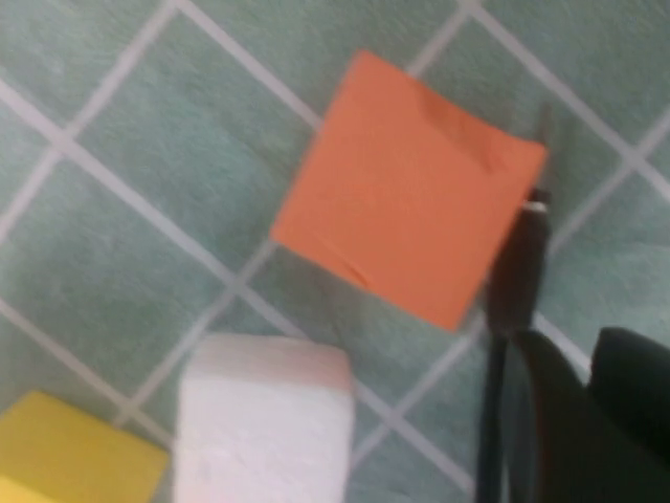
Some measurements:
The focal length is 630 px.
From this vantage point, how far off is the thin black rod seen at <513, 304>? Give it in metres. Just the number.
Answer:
0.143
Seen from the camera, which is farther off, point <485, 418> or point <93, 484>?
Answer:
point <485, 418>
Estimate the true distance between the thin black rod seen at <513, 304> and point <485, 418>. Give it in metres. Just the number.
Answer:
0.028
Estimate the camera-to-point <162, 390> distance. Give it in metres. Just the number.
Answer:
0.149
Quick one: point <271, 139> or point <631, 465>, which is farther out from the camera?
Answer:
point <271, 139>
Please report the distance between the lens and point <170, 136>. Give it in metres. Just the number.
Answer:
0.139
